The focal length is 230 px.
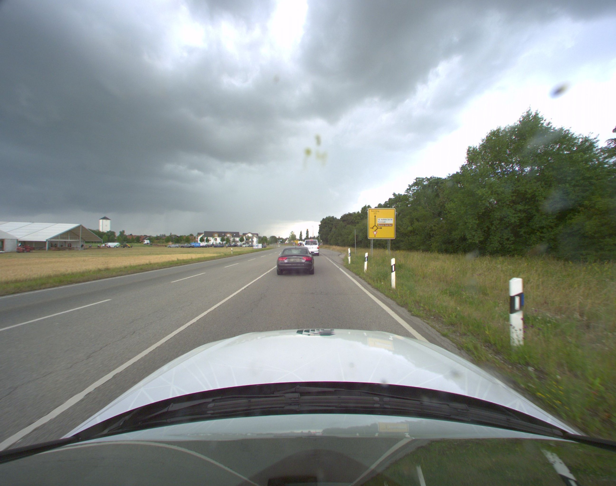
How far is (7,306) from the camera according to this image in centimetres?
621

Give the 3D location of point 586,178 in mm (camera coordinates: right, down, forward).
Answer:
(15582, -3573, 13091)

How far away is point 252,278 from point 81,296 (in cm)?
546

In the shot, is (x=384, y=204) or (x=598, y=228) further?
(x=384, y=204)

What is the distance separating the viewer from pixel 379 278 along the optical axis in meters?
9.11

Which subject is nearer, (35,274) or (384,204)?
(35,274)

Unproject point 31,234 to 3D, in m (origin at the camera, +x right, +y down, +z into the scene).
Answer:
(-72.92, -1.92, 59.86)

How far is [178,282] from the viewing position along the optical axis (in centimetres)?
968

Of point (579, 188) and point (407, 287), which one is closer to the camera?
point (407, 287)

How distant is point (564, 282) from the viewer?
7161mm

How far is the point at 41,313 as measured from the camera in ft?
17.5

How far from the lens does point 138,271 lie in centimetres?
1359

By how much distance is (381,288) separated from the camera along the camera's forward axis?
25.0ft

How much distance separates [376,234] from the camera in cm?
2230

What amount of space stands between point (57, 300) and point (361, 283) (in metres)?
9.55

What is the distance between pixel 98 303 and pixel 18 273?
39.5 feet

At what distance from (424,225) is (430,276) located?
17.0m

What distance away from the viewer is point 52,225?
225 ft

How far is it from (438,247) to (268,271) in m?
17.8

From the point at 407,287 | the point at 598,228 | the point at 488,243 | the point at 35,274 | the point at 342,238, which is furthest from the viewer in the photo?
the point at 342,238

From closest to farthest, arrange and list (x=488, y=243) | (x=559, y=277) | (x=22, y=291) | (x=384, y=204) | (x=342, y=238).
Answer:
1. (x=559, y=277)
2. (x=22, y=291)
3. (x=488, y=243)
4. (x=384, y=204)
5. (x=342, y=238)

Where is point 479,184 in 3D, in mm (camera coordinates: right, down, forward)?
(11247, -3813, 15486)

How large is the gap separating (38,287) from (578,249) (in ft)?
79.4
